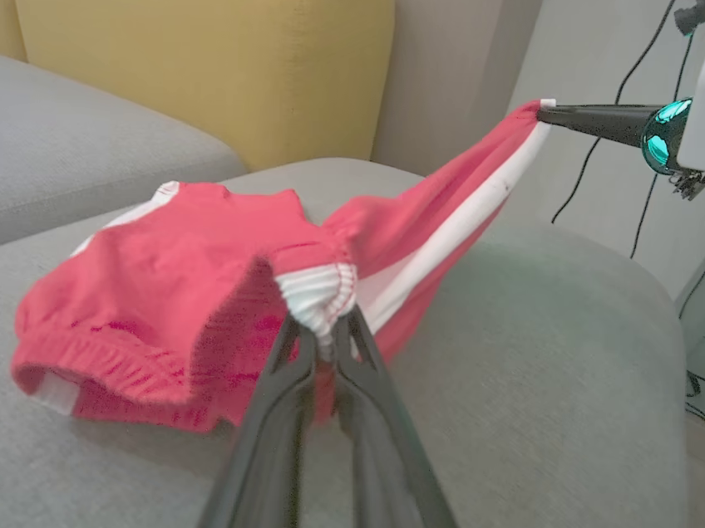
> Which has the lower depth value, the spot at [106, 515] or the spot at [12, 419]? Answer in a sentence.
Between the spot at [106, 515] and the spot at [12, 419], the lens is nearest to the spot at [106, 515].
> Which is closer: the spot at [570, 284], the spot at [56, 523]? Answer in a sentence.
Of the two, the spot at [570, 284] and the spot at [56, 523], the one nearest the camera is the spot at [56, 523].
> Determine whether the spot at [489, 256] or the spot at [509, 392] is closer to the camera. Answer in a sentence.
Of the two, the spot at [489, 256] and the spot at [509, 392], the one nearest the camera is the spot at [509, 392].
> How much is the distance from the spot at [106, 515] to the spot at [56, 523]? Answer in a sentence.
The spot at [106, 515] and the spot at [56, 523] sit about 0.018 m from each other.
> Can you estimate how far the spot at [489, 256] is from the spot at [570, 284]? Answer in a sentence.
The spot at [570, 284] and the spot at [489, 256] are 0.072 m apart.
